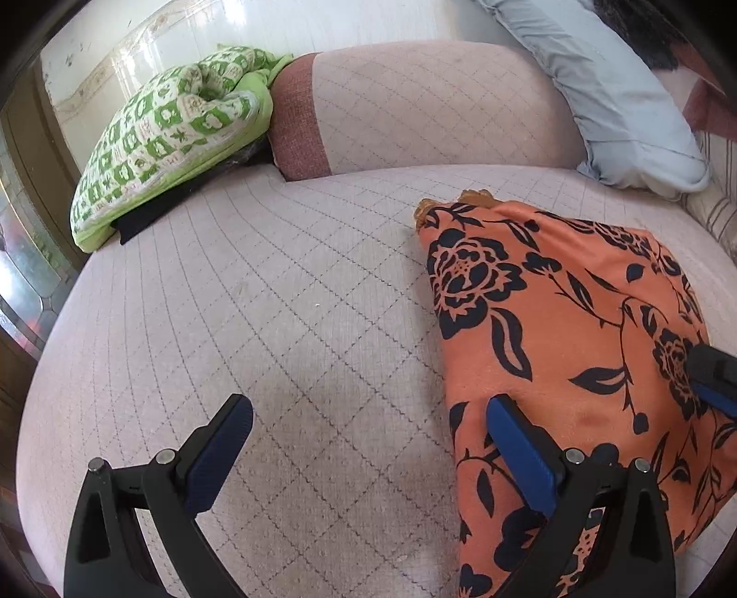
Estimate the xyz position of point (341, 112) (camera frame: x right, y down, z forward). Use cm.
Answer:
(-4.3, -33.7, 37.8)

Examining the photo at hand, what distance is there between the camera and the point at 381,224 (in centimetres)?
28.1

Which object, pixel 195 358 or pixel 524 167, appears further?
pixel 524 167

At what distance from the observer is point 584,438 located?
84 millimetres

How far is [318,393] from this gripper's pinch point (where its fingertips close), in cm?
6.0

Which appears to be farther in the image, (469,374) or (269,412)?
(269,412)

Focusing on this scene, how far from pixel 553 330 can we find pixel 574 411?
0.042 metres

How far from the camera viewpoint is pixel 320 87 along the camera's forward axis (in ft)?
1.150

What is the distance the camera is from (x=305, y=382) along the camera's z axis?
186mm

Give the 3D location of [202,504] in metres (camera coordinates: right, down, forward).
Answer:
(-0.049, 0.056, 0.059)

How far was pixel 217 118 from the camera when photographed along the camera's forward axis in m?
0.299

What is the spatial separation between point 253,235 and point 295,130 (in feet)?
0.737

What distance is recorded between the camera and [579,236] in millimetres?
163

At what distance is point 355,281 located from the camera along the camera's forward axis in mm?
235

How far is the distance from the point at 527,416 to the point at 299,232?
0.279 meters

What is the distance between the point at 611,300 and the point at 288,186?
1.402 ft

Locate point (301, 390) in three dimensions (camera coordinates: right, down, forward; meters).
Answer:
(-0.045, 0.050, 0.183)

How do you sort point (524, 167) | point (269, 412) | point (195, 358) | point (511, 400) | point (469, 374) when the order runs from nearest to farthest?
point (511, 400)
point (469, 374)
point (269, 412)
point (195, 358)
point (524, 167)

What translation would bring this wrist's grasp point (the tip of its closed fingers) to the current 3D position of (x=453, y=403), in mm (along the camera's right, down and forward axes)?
(42, 8, 0)

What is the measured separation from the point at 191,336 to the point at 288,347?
0.359ft

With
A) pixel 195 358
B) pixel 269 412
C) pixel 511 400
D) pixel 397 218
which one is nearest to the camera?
pixel 511 400

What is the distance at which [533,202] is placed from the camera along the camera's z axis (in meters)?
0.270

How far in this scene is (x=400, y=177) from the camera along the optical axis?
0.348 meters

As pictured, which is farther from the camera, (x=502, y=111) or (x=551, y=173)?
(x=502, y=111)

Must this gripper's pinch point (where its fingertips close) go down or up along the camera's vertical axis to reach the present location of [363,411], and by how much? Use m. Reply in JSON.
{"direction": "down", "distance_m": 0.024}

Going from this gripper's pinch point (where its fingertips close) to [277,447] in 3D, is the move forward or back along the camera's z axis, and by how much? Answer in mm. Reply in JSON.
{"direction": "forward", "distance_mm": 29}

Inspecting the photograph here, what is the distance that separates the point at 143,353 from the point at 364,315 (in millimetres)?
240
